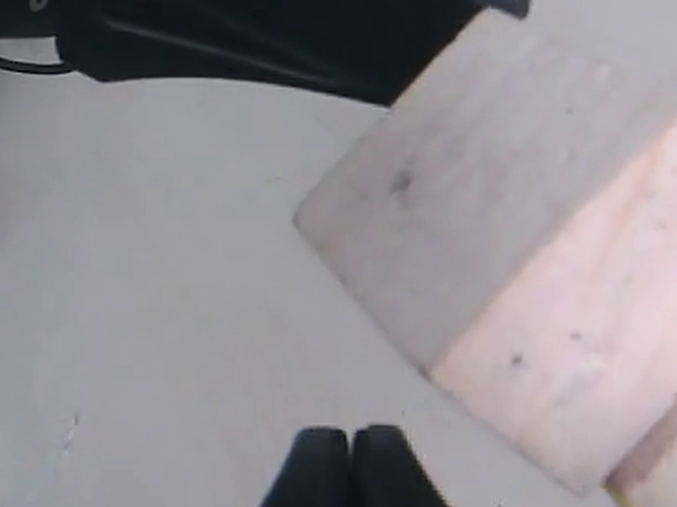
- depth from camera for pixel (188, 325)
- about 55.6 centimetres
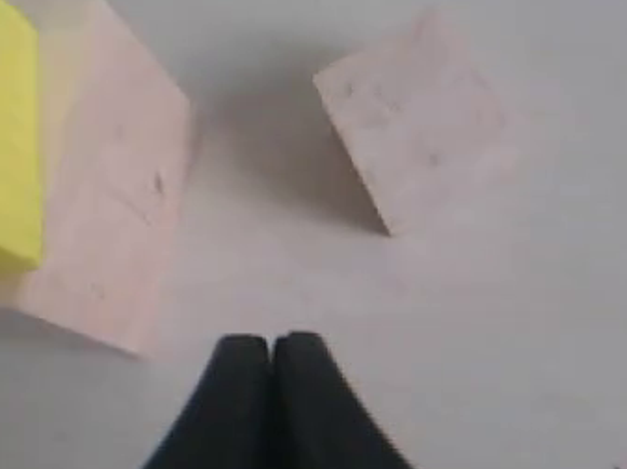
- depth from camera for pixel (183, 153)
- about 28.5 centimetres
